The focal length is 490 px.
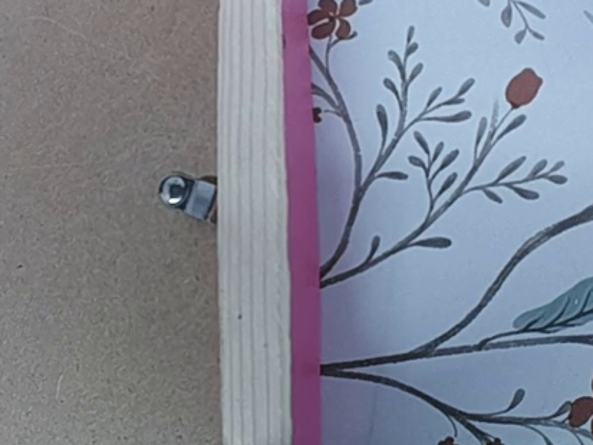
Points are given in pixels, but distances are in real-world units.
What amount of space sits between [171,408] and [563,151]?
103mm

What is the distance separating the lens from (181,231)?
10.9 cm

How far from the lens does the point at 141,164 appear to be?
115mm

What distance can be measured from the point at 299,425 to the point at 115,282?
56 mm

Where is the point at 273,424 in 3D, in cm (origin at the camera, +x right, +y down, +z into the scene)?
(-0.4, 3.7, 8.5)

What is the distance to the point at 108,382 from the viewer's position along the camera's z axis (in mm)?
109

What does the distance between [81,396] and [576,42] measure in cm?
14.6

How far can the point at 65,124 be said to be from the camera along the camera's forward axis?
0.125m

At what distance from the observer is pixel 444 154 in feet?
0.328

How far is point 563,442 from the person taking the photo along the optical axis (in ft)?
0.275

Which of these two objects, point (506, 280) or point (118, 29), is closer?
point (506, 280)

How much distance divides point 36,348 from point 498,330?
0.115 m

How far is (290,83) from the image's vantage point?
0.333ft

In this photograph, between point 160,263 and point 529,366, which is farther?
point 160,263

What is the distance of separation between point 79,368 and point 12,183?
60 millimetres

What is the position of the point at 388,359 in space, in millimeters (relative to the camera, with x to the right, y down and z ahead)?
(19, 28, 99)

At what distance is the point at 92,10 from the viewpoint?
130 millimetres

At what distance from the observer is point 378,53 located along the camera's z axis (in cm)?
10.8

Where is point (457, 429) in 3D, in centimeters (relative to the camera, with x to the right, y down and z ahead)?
(3.4, 4.2, 9.2)

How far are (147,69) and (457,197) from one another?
83 mm

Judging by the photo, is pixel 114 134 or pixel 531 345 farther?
pixel 114 134
